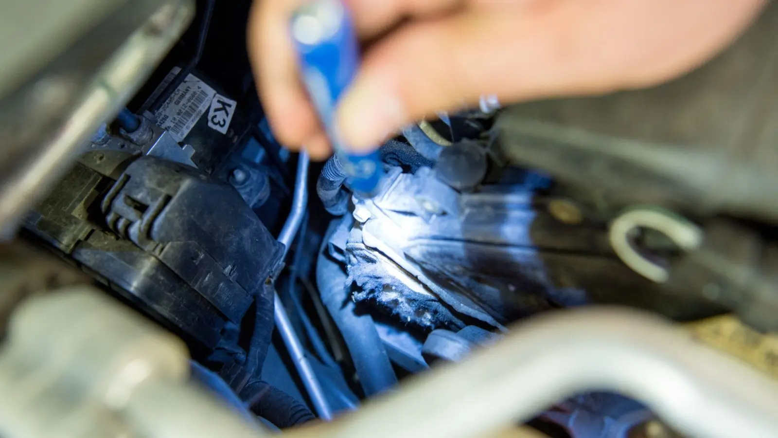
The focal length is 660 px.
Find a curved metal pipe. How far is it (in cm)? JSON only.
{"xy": [280, 308], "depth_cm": 45.7}
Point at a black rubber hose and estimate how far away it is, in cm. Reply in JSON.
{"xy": [353, 326], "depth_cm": 42.6}
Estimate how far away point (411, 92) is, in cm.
25.7
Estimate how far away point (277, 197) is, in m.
0.509
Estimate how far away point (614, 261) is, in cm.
27.0
